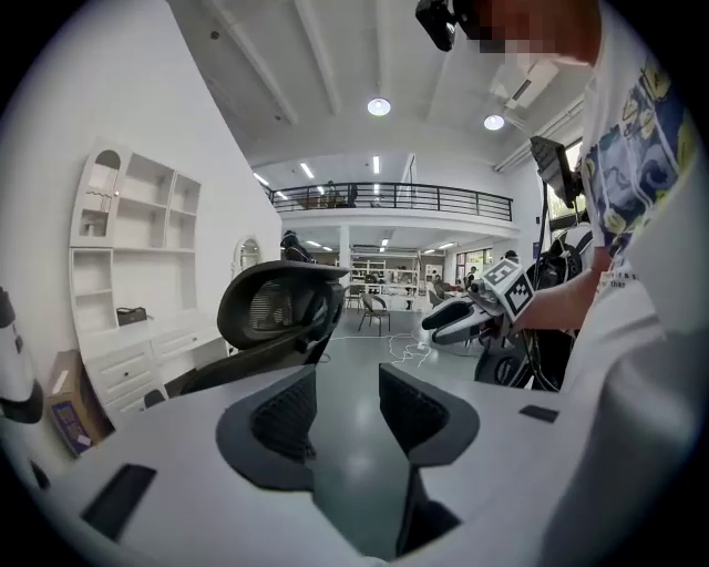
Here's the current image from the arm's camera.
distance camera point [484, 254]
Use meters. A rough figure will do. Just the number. 5.2
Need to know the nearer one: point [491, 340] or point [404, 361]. point [491, 340]
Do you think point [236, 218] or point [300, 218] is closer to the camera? point [236, 218]
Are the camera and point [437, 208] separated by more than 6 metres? No.
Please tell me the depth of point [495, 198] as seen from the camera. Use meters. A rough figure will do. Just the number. 3.9
